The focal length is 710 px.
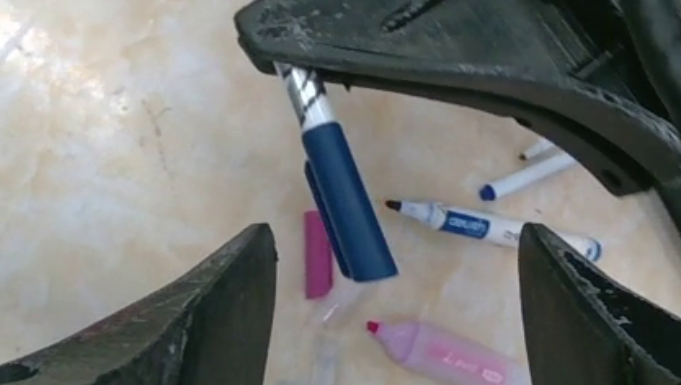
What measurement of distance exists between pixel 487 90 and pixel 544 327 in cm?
7.7

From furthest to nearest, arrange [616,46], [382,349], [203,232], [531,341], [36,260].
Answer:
1. [382,349]
2. [203,232]
3. [36,260]
4. [616,46]
5. [531,341]

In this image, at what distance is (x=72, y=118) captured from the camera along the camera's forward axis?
0.314 metres

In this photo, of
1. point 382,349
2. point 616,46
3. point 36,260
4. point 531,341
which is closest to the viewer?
point 531,341

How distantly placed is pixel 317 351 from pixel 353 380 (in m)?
0.026

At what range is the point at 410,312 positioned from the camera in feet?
1.225

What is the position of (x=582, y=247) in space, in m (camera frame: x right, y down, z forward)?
(0.139, 0.032, 0.397)

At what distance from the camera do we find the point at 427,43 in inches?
6.93

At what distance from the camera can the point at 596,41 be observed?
175 mm

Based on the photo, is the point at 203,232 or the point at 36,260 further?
the point at 203,232

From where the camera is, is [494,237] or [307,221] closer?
[307,221]

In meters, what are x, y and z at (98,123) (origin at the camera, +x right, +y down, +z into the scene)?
(-0.104, -0.031, 0.318)

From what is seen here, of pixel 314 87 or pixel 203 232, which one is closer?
pixel 314 87

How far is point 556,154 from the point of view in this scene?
403 mm

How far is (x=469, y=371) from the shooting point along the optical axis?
1.212 feet

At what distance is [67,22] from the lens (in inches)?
12.32

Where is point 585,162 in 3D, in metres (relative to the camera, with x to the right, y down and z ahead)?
(0.073, -0.009, 0.204)

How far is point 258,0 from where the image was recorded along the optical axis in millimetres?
176

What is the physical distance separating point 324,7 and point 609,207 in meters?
0.304

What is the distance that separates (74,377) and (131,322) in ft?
0.071

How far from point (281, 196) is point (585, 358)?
10.32 inches

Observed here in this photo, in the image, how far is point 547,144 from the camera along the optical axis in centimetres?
39.7

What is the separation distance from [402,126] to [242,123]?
84mm
